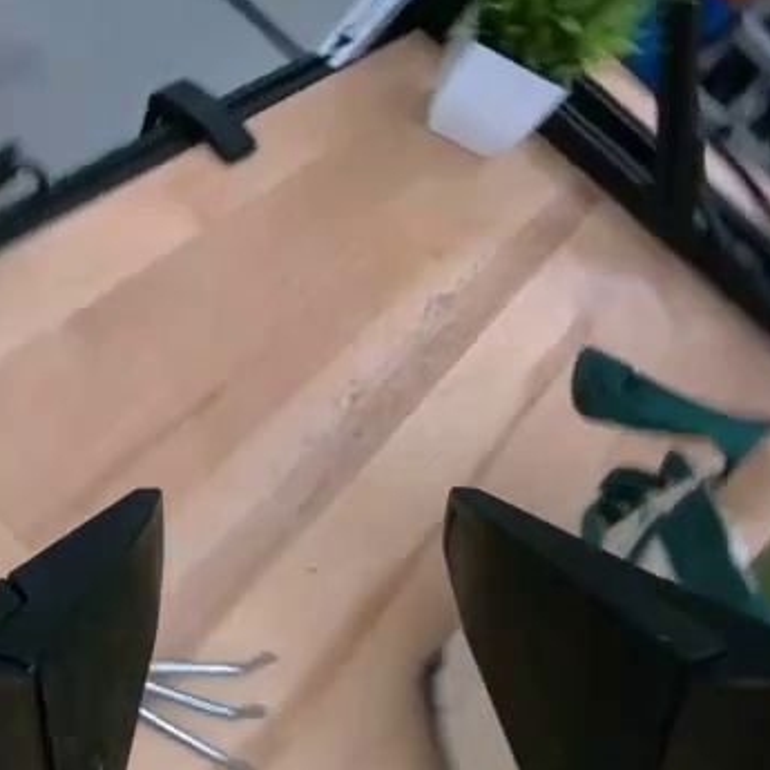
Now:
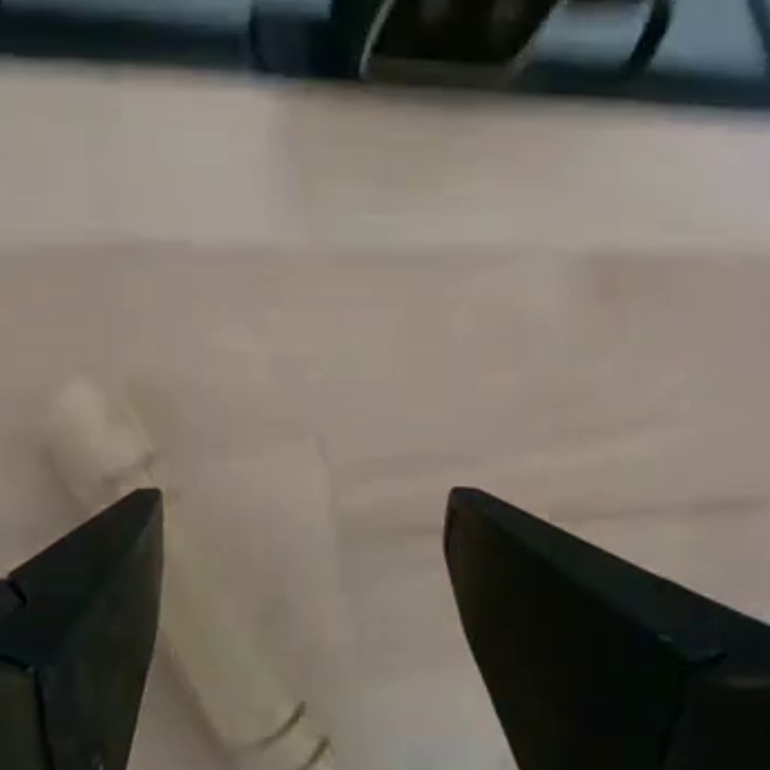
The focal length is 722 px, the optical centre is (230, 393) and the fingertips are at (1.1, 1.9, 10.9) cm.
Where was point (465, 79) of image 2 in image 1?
out of view
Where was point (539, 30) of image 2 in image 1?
out of view
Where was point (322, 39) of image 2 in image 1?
out of view
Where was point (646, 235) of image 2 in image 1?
[97, 291]
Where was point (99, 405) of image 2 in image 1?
out of view
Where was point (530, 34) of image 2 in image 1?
out of view
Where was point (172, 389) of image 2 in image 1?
out of view
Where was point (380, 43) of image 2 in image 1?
out of view
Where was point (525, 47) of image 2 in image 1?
out of view
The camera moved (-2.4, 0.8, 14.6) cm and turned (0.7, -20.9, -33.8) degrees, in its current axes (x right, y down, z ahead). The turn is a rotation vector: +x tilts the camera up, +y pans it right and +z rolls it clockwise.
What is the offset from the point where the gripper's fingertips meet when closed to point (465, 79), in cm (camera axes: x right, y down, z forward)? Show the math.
In image 1: out of view, so can't triangulate
Depth ~ 18.5 cm
Right of the camera = (x - centre x) * depth / focal length = (465 - 230) * 18.5 / 722 = 6.0 cm
Down from the camera = (y - centre y) * depth / focal length = (79 - 393) * 18.5 / 722 = -8.0 cm
From the fingertips = (right, down, depth) - fingertips = (6.0, -8.0, 18.5) - (1.1, 1.9, 10.9) = (4.9, -9.9, 7.6) cm
Between the fingers? no
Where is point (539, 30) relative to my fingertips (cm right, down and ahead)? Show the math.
In image 1: out of view, so can't triangulate
Depth ~ 17.1 cm
Right of the camera = (x - centre x) * depth / focal length = (539 - 230) * 17.1 / 722 = 7.3 cm
Down from the camera = (y - centre y) * depth / focal length = (30 - 393) * 17.1 / 722 = -8.6 cm
From the fingertips = (right, down, depth) - fingertips = (7.3, -8.6, 17.1) - (1.1, 1.9, 10.9) = (6.2, -10.5, 6.2) cm
Between the fingers? no
